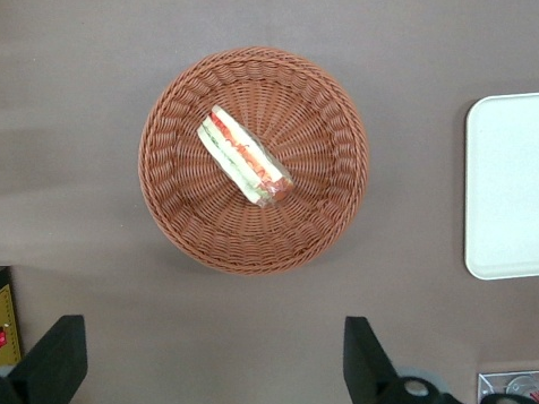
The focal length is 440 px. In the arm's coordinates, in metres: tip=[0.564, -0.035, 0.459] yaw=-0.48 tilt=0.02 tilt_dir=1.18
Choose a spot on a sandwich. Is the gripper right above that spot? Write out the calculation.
Sandwich: pixel (245, 157)
Going straight down, the gripper lands at: (239, 184)
Gap right in the picture: about 0.007 m
Gap up in the picture: about 0.028 m
Picture right, in the arm's axes = (cos(yaw), sin(yaw)) = (cos(-0.48), sin(-0.48)) = (0.887, -0.462)
Picture up, in the arm's axes = (-sin(yaw), cos(yaw)) = (0.462, 0.887)
Move = gap right * picture right + gap up * picture up = 0.007 * (0.887, -0.462) + 0.028 * (0.462, 0.887) = (0.019, 0.022) m
New position = tip + move = (0.564, -0.035) + (0.019, 0.022) = (0.583, -0.013) m
Length of the move = sqrt(0.019^2 + 0.022^2) = 0.029 m
Lined up (within 0.02 m)? 0.029 >= 0.02, so no
